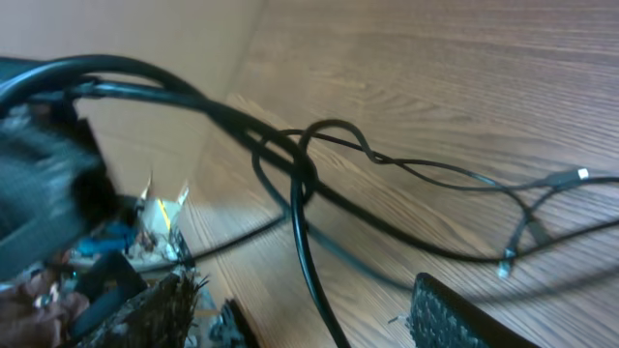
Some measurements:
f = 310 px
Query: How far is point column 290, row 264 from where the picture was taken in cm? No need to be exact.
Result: About 54cm.
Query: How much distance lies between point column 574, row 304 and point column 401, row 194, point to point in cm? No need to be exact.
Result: About 20cm.
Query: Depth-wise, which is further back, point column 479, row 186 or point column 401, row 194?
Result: Point column 401, row 194.
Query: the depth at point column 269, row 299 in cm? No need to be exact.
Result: About 56cm.
